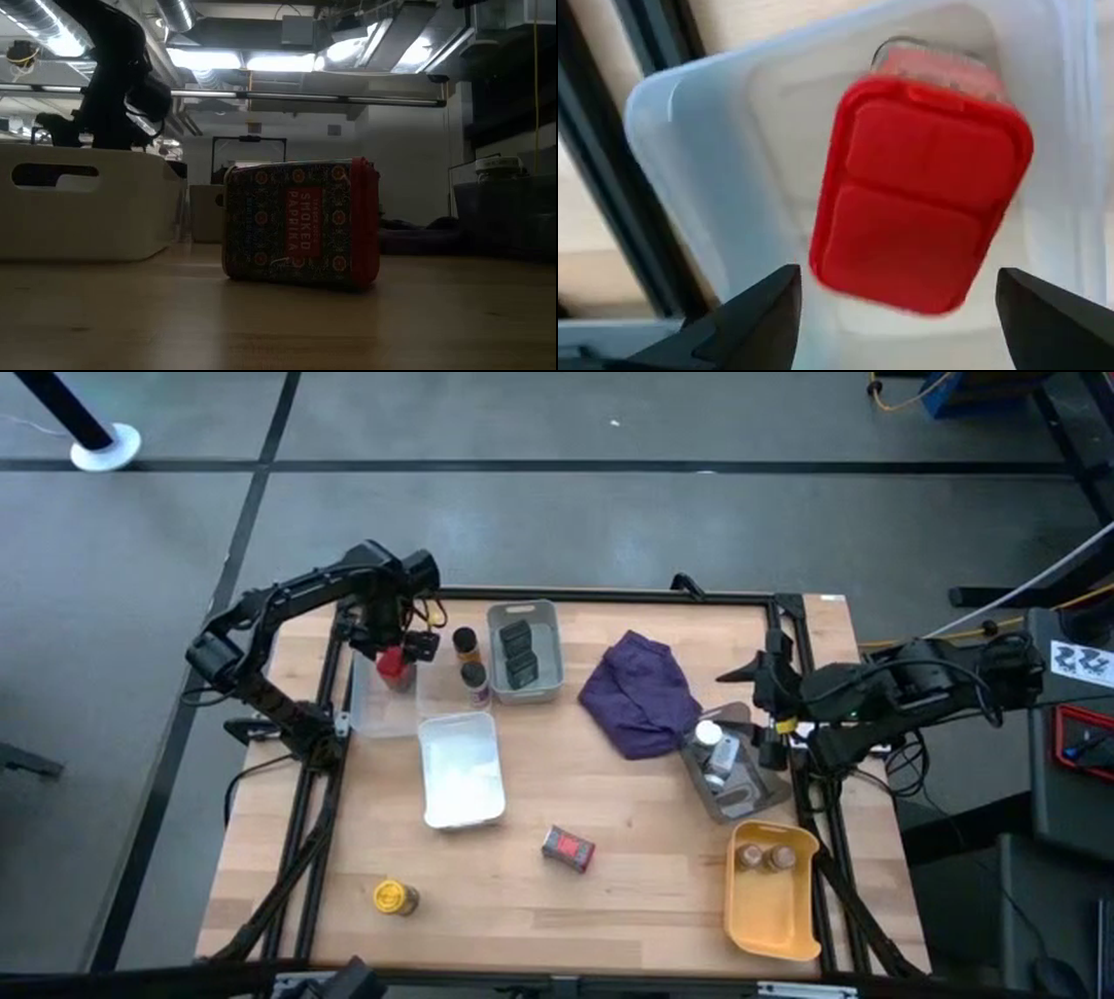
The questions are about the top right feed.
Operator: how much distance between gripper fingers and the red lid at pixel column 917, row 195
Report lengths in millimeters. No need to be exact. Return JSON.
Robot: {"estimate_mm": 25}
